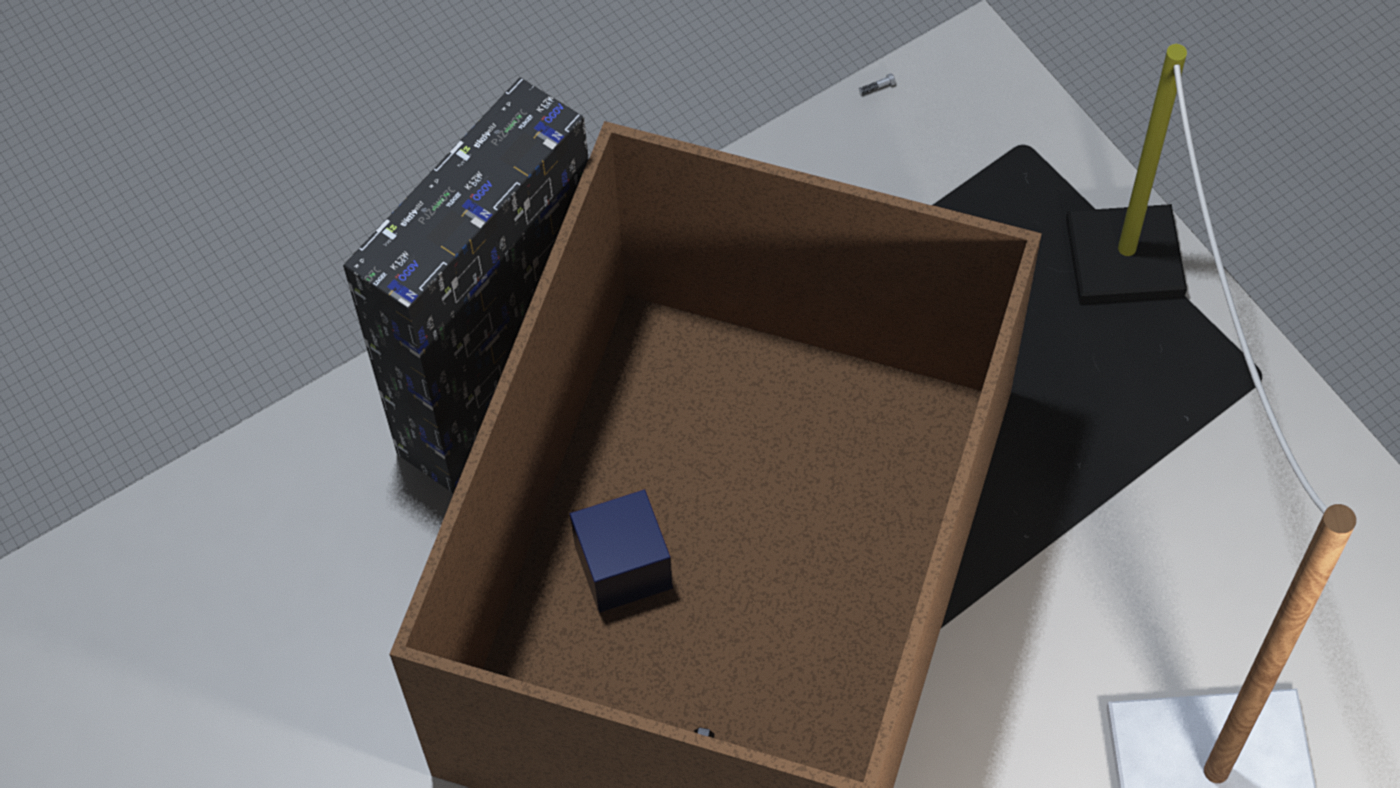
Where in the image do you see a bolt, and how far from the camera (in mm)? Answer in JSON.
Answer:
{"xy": [878, 84], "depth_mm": 1941}

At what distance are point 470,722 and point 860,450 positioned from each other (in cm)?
38.5

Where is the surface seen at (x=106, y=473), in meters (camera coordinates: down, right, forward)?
(0.085, -0.637, 2.689)

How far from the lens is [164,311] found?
109.52 inches

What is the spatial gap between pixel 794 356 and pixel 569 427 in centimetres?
17.6

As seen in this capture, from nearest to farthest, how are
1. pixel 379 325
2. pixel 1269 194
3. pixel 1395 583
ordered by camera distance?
1. pixel 379 325
2. pixel 1395 583
3. pixel 1269 194

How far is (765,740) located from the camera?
1.697 metres

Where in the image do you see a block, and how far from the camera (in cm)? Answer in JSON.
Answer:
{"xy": [622, 550], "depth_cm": 170.5}

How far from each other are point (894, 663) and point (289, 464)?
458mm

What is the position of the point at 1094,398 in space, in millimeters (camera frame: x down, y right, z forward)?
(3, 286, 1817)

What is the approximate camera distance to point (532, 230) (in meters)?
1.651

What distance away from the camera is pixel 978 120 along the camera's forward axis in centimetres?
193.3

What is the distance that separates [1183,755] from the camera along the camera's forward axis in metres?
1.673

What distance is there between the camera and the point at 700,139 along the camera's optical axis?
2.874 m

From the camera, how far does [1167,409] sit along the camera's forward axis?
5.943 ft

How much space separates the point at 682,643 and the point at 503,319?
25.6cm

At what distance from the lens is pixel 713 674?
67.71 inches

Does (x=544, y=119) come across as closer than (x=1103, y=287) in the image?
Yes

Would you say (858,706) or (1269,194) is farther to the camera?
(1269,194)
